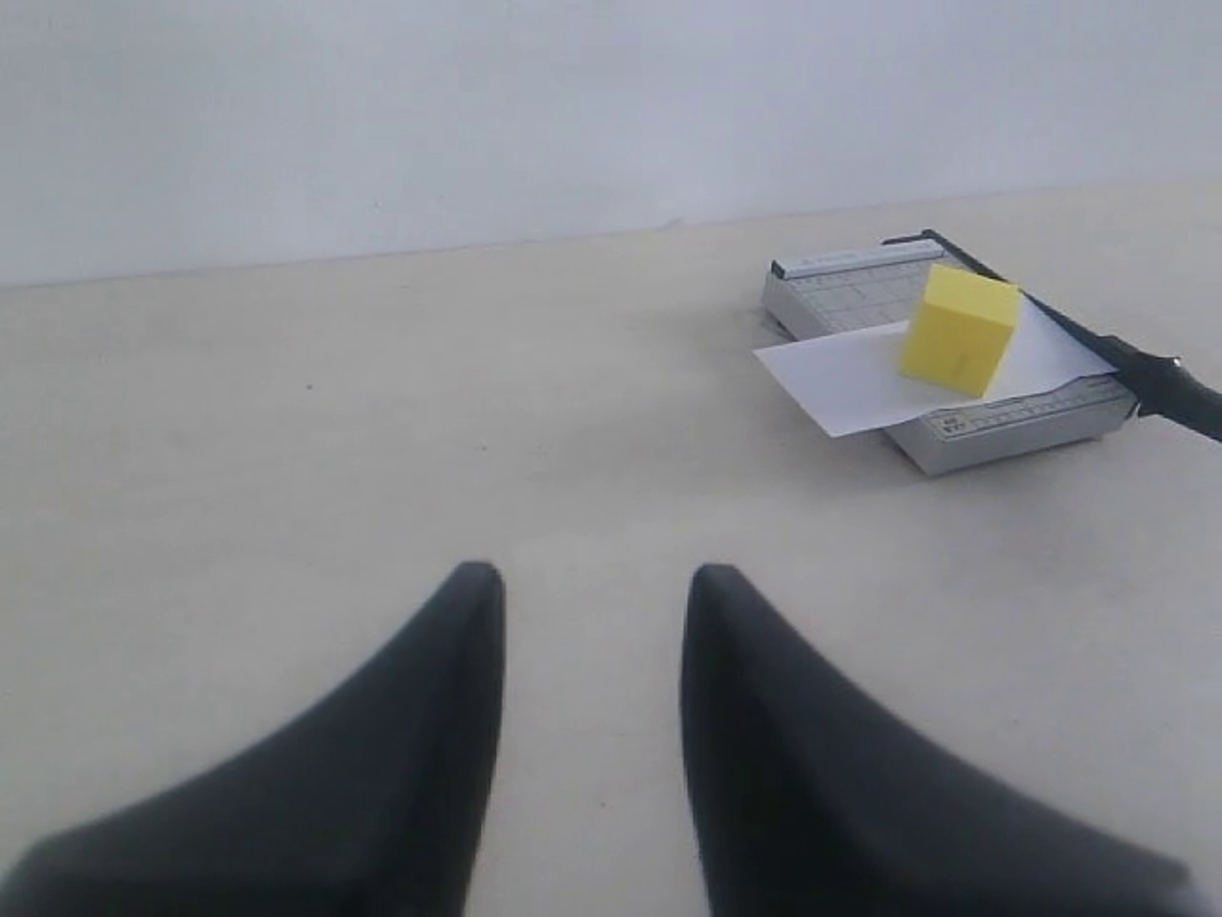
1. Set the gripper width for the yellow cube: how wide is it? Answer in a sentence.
The yellow cube measures 0.063 m across.
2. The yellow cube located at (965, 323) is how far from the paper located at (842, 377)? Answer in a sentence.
The estimated distance from the yellow cube located at (965, 323) to the paper located at (842, 377) is 0.086 m.
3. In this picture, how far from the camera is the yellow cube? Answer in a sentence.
From the viewpoint of this photo, the yellow cube is 0.621 m away.
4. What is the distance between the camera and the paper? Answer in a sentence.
The camera sees the paper at a depth of 0.651 m.
